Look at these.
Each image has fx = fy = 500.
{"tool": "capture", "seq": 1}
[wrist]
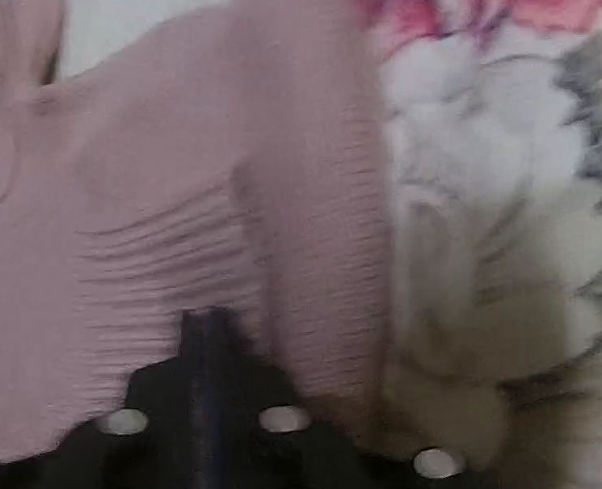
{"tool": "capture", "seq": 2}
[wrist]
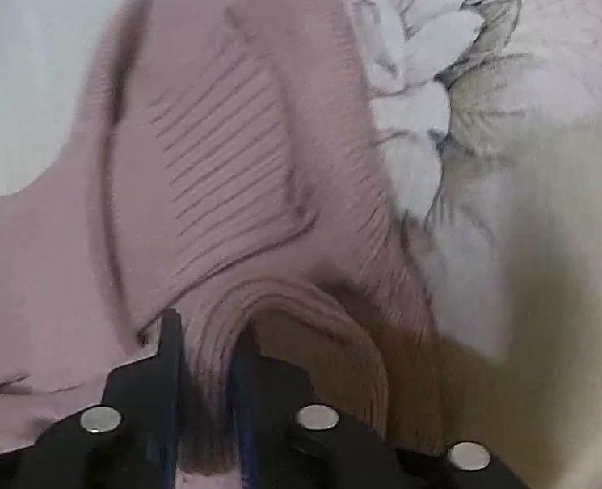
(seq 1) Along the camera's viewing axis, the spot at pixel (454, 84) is 10.4cm out.
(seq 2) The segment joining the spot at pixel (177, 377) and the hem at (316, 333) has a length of 4.1cm.
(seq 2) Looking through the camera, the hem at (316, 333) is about 13.1cm away.
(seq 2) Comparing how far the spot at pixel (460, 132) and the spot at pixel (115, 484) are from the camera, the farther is the spot at pixel (460, 132).
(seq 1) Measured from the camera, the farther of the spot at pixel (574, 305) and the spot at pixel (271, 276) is the spot at pixel (271, 276).
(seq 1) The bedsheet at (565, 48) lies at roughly 8.8cm from the camera.
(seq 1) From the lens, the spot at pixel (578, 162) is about 8.6cm away.
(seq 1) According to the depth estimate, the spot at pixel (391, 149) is 11.6cm from the camera.
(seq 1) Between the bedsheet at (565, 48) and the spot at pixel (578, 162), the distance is 2.4cm.
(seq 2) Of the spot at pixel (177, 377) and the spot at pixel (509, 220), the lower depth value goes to the spot at pixel (177, 377).
